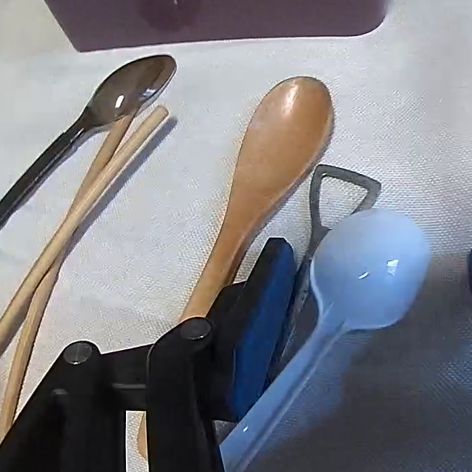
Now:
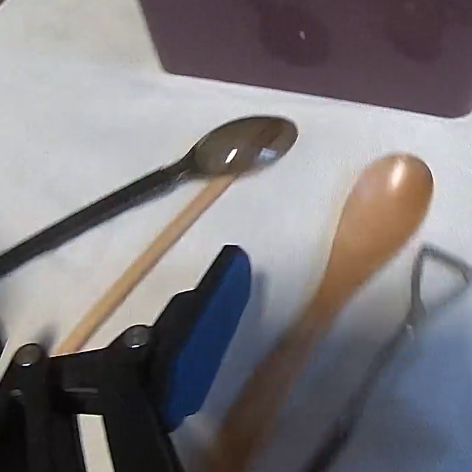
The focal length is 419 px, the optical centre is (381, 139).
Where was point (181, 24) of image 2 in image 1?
[79, 0]
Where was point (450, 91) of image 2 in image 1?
[345, 6]
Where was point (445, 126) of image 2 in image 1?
[349, 44]
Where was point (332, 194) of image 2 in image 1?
[234, 132]
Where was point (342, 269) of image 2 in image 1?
[244, 206]
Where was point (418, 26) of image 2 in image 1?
out of view
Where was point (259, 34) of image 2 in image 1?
out of view
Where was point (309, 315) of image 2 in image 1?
[218, 259]
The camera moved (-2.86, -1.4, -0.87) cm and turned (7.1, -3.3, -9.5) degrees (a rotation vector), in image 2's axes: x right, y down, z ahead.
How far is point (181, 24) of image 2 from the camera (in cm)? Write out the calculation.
Match in image 1: (79, 0)
Lens distortion: too large to triangulate
Depth by eye ≈ 18.0 cm
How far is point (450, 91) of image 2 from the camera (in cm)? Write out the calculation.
Match in image 1: (345, 6)
Lens distortion: small
With the camera's turn undone = (345, 6) rotated by (-7.1, 3.3, 9.5) degrees = (387, 59)
Disparity in x = 387 − 450 = -63 px
Pixels from centre = 387 − 381 = 6 px
Depth = (focal length × move right − pixels from centre × move ahead) ÷ disparity = (419 × (-2.86) − 6 × (-0.87)) ÷ (-63) = (-1198.34 − (-5.22)) ÷ (-63) = -1193.12 ÷ (-63) = 18.9 cm
